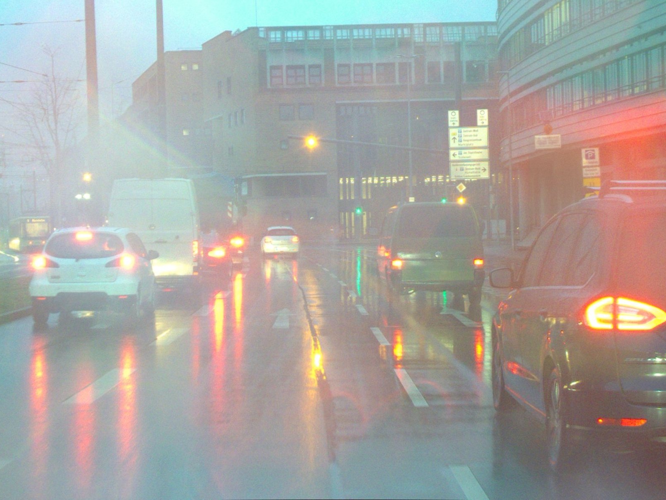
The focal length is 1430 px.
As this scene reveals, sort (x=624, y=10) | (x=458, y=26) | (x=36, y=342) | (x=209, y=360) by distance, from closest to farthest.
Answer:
(x=36, y=342) < (x=209, y=360) < (x=624, y=10) < (x=458, y=26)

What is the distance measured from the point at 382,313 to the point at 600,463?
72402mm

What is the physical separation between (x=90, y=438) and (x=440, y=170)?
5882 centimetres

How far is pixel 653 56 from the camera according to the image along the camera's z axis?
37.0 metres

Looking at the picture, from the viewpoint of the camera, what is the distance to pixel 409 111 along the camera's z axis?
260 feet

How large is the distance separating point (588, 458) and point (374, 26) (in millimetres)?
72590

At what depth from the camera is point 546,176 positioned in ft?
154

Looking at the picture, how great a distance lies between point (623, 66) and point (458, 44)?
41.9m

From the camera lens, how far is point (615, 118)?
3732cm

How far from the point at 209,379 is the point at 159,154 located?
4813cm

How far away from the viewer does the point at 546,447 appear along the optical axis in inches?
293

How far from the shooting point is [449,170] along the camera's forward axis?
79.3 m

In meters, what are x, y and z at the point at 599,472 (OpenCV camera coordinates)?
(1.39, 1.15, 7.44)

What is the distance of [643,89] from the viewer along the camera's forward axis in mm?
37146

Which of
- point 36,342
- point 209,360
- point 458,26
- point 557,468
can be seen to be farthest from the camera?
point 458,26

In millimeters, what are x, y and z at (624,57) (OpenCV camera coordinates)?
(7601, -4978, 37129)

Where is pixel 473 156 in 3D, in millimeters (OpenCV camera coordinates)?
(7812, -5149, 79185)

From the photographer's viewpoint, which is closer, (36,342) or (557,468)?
(557,468)

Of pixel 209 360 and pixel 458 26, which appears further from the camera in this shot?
pixel 458 26

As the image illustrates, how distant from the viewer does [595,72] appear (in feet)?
123

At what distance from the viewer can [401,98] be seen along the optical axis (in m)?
79.2

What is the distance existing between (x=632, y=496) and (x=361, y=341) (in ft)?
237

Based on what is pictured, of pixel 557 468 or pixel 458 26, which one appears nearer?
pixel 557 468
